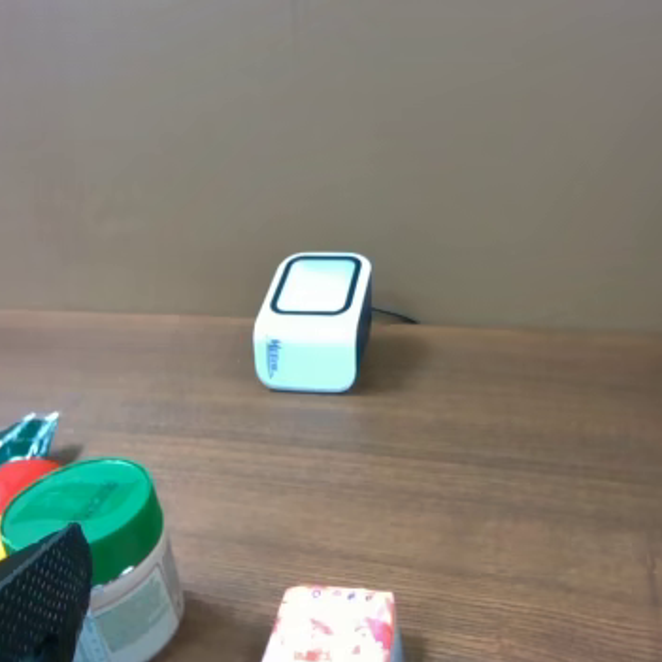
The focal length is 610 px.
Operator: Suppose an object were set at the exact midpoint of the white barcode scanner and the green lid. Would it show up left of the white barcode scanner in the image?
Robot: yes
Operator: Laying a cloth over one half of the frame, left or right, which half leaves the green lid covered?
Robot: left
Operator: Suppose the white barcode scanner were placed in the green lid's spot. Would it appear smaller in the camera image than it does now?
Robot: no
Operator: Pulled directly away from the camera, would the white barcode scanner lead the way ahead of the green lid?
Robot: yes
